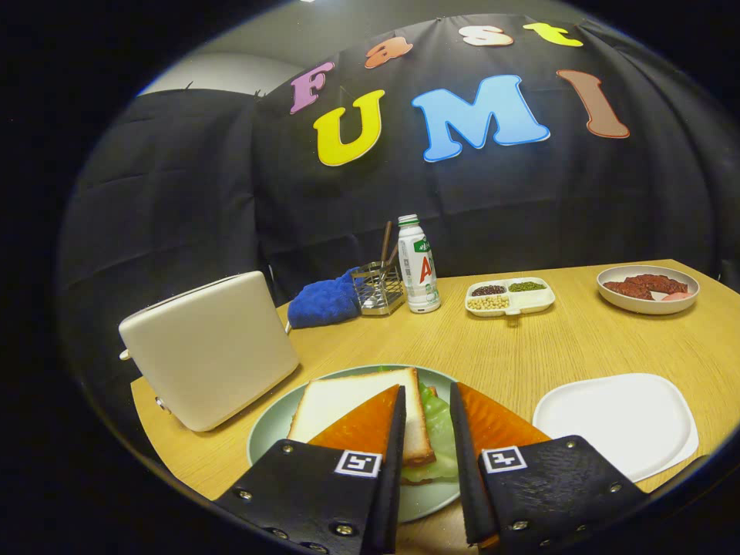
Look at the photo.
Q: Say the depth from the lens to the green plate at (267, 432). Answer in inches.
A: 7.0 inches
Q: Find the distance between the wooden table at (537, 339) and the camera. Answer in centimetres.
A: 26.2 centimetres
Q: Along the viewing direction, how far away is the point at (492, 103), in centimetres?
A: 46.1 centimetres
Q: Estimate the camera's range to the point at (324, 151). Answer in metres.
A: 0.795 metres
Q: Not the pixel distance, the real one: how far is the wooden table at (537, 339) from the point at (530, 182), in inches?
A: 18.4 inches
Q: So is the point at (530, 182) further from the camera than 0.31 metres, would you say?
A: yes
